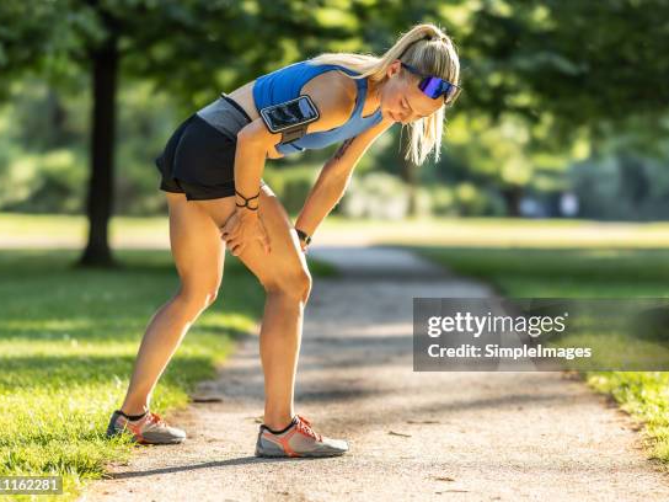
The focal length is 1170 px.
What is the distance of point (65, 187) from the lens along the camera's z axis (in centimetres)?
4335

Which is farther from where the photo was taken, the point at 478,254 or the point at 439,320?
the point at 478,254

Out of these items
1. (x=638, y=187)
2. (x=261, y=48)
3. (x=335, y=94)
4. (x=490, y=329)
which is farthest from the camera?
(x=638, y=187)

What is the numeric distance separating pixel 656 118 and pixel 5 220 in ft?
85.8

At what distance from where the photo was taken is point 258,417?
606cm

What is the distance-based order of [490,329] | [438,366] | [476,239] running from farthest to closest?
[476,239], [490,329], [438,366]

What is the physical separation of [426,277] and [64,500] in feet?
44.8

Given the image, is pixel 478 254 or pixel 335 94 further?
pixel 478 254

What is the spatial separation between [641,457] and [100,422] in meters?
2.41

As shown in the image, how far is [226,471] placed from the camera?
467cm

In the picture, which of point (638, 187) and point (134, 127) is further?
point (638, 187)

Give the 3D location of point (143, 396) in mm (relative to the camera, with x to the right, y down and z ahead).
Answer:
(-824, 628, 5071)

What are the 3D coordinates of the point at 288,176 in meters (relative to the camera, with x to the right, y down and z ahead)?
(-1.80, -2.90, 45.80)

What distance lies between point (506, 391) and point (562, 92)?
10.5 meters

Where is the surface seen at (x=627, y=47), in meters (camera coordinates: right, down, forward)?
(4.16, -2.88, 16.60)

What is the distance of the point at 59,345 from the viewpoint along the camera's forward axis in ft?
28.5

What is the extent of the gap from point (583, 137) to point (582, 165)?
3864cm

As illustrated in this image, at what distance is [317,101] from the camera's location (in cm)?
448

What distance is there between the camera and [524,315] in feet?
34.7

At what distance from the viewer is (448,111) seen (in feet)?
58.5

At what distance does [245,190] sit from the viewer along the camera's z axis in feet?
15.0

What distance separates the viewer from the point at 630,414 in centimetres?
614

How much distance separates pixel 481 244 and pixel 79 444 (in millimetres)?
26088
